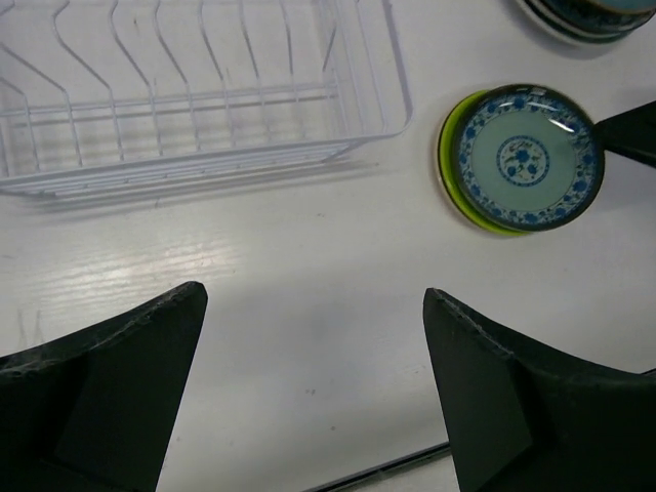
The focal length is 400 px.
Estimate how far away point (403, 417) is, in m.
0.38
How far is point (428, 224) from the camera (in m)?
0.40
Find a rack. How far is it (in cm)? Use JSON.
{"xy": [126, 92], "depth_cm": 33.8}
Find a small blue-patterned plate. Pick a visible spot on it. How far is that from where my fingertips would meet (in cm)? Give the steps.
Where the fingertips would meet: pixel (311, 294), depth ≈ 14.9 cm
Small blue-patterned plate: pixel (529, 169), depth ≈ 40.7 cm
Forward = object depth - fingertip depth = 40.7 - 14.9 = 25.8 cm
Right of the fingertips ≈ 21.1 cm
Down from the fingertips ≈ -9.8 cm
Distance = sqrt(forward^2 + right^2 + down^2) = sqrt(25.8^2 + 21.1^2 + (-9.8)^2) = 34.7 cm
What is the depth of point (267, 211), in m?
0.36
